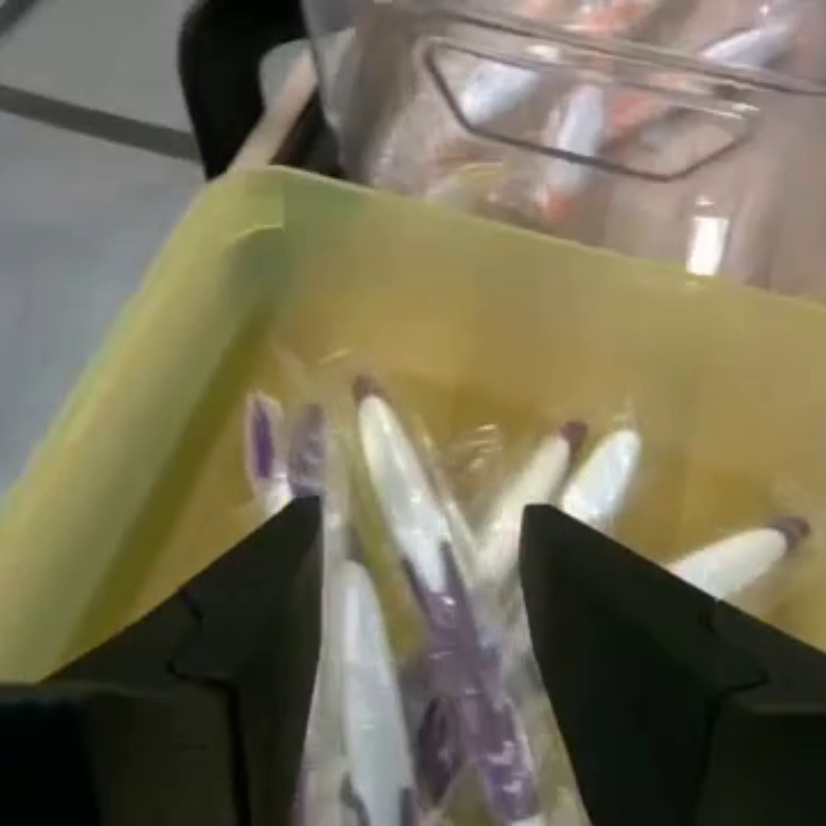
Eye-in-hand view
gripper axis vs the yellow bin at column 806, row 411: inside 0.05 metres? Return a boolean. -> false
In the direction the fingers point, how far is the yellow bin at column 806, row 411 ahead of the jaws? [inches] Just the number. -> 3.2
